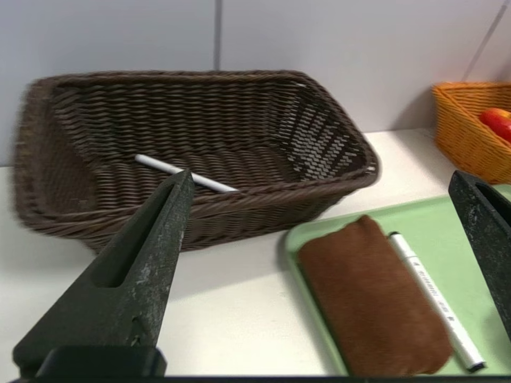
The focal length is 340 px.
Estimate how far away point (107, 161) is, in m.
0.388
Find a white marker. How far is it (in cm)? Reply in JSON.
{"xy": [462, 344], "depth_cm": 30.2}
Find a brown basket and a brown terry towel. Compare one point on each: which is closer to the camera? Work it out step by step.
Brown basket: at (254, 128), depth ≈ 44.9 cm
Brown terry towel: at (389, 333), depth ≈ 25.3 cm
Compare the depths: 25.3 < 44.9
Closer: brown terry towel
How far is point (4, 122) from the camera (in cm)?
34.7
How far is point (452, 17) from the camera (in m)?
0.470
